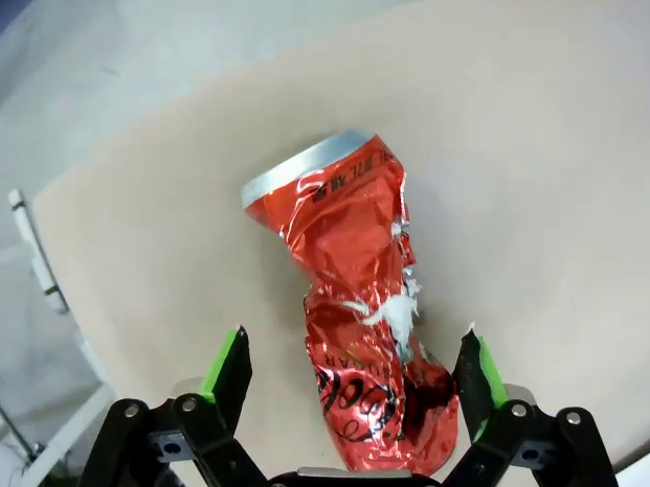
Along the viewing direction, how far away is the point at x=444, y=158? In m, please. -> 0.149 m.
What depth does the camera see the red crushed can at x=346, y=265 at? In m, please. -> 0.116 m.
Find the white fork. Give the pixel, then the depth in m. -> White fork not found.
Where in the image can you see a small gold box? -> Not in this picture.
